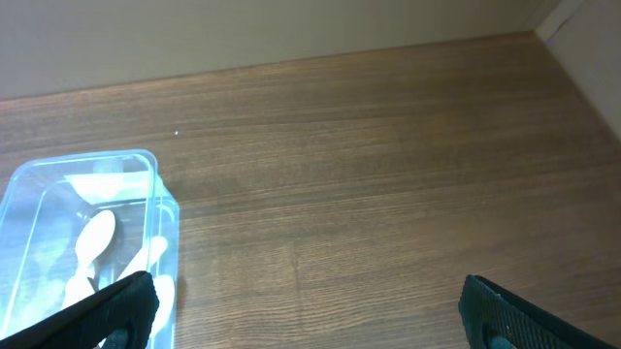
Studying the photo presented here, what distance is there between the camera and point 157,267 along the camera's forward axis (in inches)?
11.64

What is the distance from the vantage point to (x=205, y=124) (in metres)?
0.438

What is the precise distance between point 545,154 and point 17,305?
625mm

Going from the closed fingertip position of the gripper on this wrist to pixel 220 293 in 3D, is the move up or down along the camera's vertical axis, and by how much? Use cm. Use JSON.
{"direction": "down", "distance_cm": 9.4}

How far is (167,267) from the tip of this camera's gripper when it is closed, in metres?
0.279

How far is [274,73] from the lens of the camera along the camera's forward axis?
486mm

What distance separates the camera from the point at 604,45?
45.7 cm

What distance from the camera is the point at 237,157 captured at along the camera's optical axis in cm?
41.6

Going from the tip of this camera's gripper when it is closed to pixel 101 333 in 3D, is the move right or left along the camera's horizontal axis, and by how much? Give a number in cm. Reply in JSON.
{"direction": "left", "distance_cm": 4.7}

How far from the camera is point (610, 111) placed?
458mm

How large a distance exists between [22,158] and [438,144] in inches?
21.74

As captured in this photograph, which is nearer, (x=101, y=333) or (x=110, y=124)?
(x=101, y=333)

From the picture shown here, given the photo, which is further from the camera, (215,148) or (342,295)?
(215,148)

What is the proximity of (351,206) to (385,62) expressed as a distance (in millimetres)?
257

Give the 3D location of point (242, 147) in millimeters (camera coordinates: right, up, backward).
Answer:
(-88, 34, -422)

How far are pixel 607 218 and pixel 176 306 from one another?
0.525 m

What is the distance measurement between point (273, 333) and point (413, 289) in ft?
0.520

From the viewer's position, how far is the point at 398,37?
1.639 ft

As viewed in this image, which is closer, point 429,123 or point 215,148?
point 215,148

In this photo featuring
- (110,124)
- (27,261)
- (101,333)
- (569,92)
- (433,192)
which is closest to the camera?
(101,333)

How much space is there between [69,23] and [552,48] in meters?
0.717

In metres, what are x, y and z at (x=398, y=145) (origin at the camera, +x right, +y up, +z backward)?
(0.124, 0.038, -0.431)

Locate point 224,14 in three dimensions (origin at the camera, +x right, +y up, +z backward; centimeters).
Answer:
(-10.7, 20.6, -40.3)

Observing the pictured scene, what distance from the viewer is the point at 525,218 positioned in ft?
1.272

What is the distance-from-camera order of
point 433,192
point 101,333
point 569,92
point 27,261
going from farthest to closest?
point 569,92 → point 433,192 → point 27,261 → point 101,333

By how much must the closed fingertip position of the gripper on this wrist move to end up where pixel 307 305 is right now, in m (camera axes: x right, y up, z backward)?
(0.000, -0.106, -0.240)

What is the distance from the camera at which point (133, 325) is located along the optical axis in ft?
0.273
